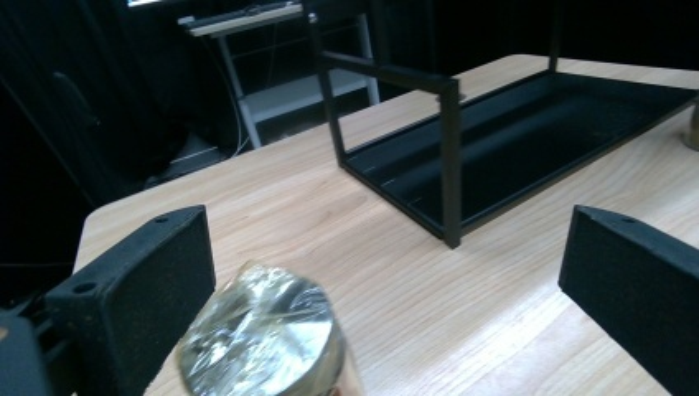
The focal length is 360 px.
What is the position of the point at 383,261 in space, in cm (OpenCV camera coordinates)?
(2.5, 4.6, 26.3)

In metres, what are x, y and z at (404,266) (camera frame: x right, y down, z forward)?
(0.039, 0.048, 0.254)

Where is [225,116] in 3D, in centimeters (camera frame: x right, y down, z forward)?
(-62.1, -41.0, 178.0)

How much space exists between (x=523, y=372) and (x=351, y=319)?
3.82 inches

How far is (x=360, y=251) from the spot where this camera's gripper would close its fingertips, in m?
0.165

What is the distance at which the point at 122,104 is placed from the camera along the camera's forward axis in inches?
66.23

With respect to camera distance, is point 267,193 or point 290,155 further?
point 290,155

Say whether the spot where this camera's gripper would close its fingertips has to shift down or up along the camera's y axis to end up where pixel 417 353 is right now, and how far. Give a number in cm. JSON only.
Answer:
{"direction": "down", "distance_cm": 7.7}

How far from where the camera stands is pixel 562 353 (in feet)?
0.594

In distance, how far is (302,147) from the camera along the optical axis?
472mm

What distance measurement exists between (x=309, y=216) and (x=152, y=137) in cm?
176.3

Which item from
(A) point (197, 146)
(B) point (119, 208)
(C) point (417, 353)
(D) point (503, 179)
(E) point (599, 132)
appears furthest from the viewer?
(A) point (197, 146)

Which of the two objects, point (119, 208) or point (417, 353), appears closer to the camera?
point (417, 353)

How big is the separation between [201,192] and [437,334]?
31.5cm

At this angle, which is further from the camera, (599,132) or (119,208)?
(119,208)

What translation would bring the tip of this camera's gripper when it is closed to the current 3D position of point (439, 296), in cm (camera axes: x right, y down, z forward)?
(4.7, 5.4, 11.3)

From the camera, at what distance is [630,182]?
0.948 feet

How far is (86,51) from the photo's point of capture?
5.001 ft

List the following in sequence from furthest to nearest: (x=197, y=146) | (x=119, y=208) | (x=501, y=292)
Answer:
1. (x=197, y=146)
2. (x=119, y=208)
3. (x=501, y=292)

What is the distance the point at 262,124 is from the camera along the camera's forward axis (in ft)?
5.683

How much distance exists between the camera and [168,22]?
1.562m

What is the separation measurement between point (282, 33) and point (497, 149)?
1560mm

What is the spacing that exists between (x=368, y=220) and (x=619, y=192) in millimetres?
200

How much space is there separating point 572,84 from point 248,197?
44.2 cm

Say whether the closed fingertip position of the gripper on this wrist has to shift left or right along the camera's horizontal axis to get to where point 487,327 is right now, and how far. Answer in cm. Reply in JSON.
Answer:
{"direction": "right", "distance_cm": 6.8}

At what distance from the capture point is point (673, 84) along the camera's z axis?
434mm

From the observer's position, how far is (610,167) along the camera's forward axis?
1.022ft
